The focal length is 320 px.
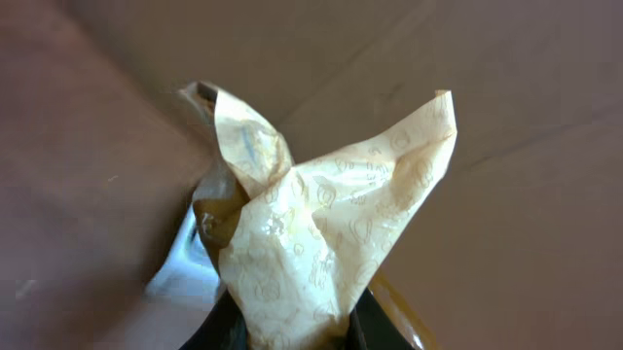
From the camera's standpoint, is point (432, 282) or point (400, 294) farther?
point (400, 294)

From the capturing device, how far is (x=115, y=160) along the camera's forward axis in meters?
0.330

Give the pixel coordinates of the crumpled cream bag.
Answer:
(321,232)

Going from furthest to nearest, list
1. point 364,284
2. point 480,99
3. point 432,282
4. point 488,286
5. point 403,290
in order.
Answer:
1. point 403,290
2. point 432,282
3. point 488,286
4. point 480,99
5. point 364,284

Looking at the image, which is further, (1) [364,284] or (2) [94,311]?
(2) [94,311]

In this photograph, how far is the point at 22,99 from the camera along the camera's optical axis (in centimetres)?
30.2

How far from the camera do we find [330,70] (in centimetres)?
29.8

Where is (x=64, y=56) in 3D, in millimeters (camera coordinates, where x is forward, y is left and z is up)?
(343, 268, 128)

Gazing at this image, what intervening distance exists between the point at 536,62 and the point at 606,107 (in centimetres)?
5.7

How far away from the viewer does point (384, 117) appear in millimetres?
300

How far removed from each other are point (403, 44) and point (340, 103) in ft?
0.268

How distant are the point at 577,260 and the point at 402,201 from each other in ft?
1.051

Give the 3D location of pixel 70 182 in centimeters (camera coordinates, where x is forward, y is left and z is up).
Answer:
(29.8, 22.7, -0.8)

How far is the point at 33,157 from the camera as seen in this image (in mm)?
288

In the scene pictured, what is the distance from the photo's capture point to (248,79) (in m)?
0.347

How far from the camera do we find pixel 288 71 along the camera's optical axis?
319 mm

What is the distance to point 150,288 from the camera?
0.988ft

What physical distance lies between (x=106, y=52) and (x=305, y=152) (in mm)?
269
